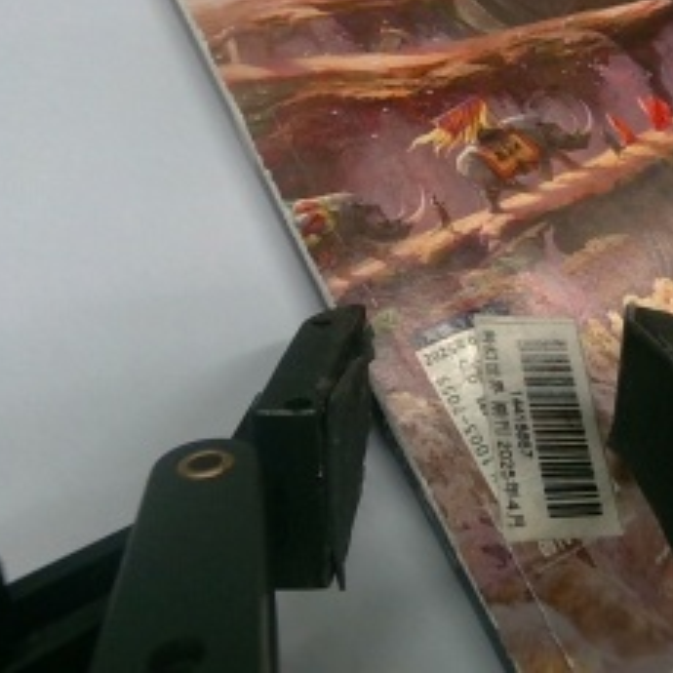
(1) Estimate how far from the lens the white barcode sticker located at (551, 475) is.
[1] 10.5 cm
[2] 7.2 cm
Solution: 1
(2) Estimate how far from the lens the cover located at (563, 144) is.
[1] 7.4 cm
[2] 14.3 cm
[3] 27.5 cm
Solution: 2
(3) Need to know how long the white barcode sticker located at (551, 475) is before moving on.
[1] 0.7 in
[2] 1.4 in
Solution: 2
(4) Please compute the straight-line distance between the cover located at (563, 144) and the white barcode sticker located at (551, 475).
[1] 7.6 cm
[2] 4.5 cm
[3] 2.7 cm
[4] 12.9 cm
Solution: 1
